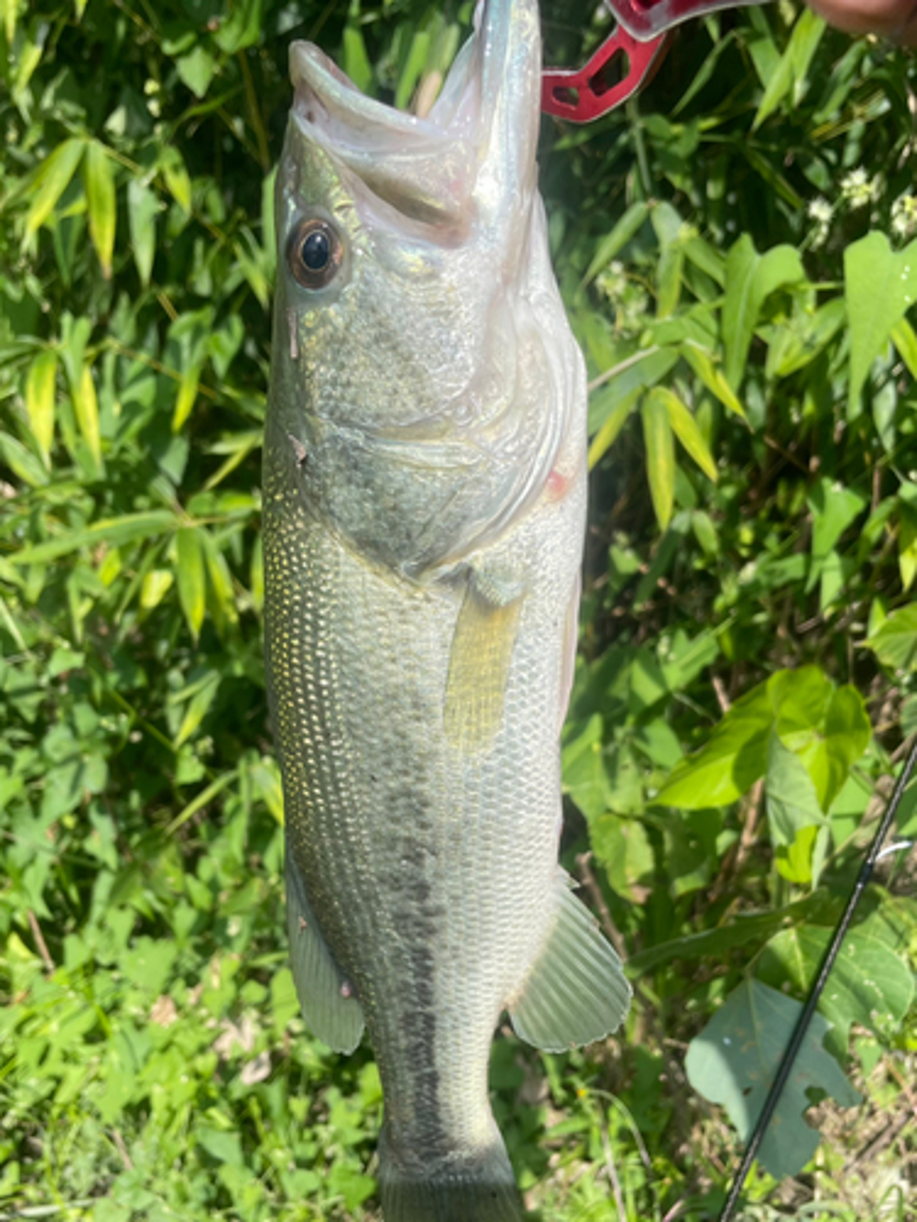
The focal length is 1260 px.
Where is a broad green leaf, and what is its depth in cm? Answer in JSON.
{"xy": [756, 1064], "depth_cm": 59.1}
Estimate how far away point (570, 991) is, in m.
0.51
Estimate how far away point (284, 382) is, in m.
0.48
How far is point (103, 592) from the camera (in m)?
0.78
